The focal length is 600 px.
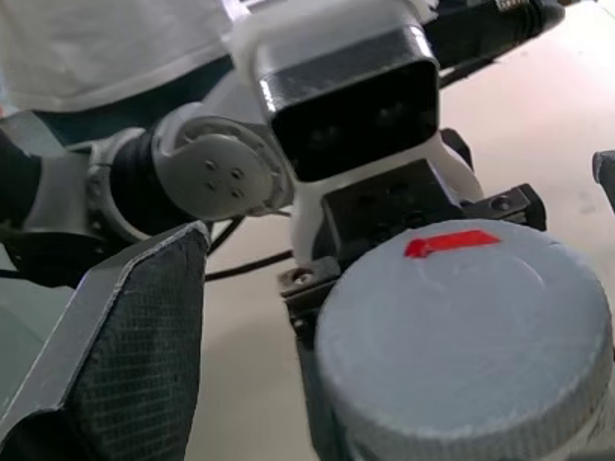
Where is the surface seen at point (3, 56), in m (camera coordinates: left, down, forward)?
(0.448, -0.259, 0.887)

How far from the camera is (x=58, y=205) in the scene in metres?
0.298

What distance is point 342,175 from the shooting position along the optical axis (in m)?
0.158

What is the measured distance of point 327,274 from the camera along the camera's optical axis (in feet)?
0.472

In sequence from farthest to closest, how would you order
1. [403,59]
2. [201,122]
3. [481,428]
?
1. [201,122]
2. [403,59]
3. [481,428]

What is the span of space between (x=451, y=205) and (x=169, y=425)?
0.310 ft

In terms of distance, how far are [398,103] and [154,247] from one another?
7.1 centimetres

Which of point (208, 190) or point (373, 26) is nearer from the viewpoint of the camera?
point (373, 26)

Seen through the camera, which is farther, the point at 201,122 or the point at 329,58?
the point at 201,122

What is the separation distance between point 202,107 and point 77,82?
2.295ft

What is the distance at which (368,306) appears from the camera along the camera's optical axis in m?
0.098

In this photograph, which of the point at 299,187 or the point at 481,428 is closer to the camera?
the point at 481,428

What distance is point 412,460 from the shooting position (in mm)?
80

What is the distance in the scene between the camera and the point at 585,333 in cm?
8.5

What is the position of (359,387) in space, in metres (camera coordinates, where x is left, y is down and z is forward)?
(-0.008, 0.022, 0.087)

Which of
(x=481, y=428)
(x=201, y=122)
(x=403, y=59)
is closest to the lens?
(x=481, y=428)

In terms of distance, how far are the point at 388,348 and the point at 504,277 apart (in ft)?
0.073

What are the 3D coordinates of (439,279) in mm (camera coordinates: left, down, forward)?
(-22, 8, 98)

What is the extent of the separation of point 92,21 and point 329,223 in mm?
813

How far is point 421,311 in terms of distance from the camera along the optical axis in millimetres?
94

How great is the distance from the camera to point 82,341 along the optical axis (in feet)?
0.229

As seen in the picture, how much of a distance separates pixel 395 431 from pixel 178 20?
2.922 ft

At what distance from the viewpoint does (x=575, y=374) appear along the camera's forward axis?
3.19 inches
